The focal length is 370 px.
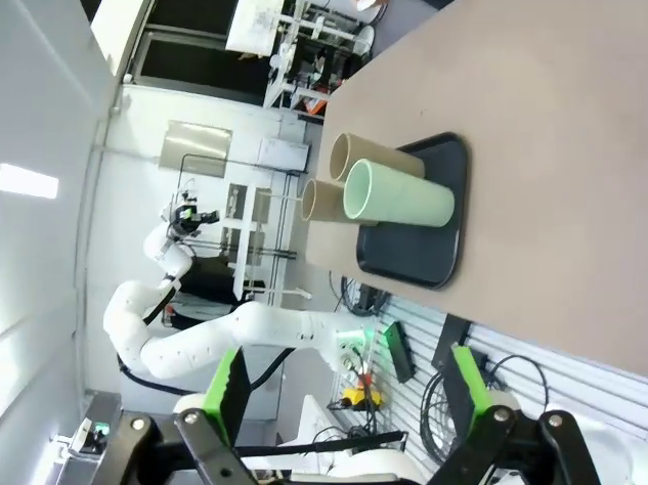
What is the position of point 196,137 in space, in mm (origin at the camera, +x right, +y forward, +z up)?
(-1568, 4199, 1294)

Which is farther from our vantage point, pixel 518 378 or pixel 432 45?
pixel 432 45

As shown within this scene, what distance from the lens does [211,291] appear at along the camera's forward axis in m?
4.090

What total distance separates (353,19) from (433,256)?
139.96 inches

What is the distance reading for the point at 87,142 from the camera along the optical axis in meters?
3.314

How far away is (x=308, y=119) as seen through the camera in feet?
14.332

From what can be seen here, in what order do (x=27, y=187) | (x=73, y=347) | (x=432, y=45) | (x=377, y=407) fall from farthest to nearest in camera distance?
(x=73, y=347) > (x=27, y=187) > (x=377, y=407) > (x=432, y=45)

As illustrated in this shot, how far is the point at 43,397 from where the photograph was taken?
8.500 feet

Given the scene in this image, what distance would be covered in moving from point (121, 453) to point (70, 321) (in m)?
4.286

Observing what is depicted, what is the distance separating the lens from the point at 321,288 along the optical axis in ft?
11.254

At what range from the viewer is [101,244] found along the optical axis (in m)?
3.882

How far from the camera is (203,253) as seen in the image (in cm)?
425.3

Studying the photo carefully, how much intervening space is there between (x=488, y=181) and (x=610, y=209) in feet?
0.670

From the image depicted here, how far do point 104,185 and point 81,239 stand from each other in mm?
742

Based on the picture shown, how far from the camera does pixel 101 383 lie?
392.2cm

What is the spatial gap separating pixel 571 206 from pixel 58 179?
367.9cm

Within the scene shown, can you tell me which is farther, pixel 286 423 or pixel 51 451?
pixel 286 423

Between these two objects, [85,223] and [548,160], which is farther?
[85,223]

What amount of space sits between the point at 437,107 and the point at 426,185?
192 millimetres

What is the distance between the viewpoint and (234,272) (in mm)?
4091

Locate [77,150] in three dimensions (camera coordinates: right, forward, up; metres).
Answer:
(-2.518, 3.076, 0.954)

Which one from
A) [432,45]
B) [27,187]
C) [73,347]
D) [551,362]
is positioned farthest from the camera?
[73,347]

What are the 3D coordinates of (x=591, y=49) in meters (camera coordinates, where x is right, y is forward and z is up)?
(0.326, 0.318, 0.240)
